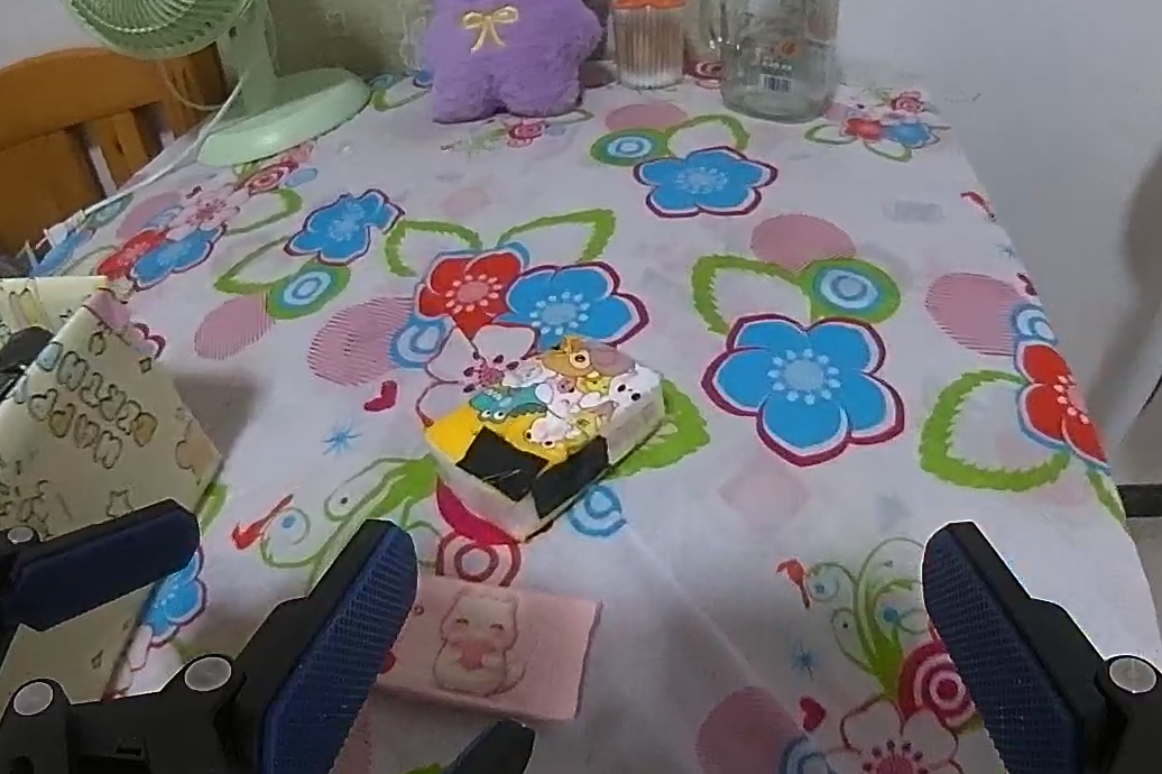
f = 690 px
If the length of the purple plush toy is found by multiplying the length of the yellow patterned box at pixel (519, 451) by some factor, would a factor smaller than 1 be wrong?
yes
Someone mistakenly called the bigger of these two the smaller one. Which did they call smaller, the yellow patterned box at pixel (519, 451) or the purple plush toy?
the purple plush toy
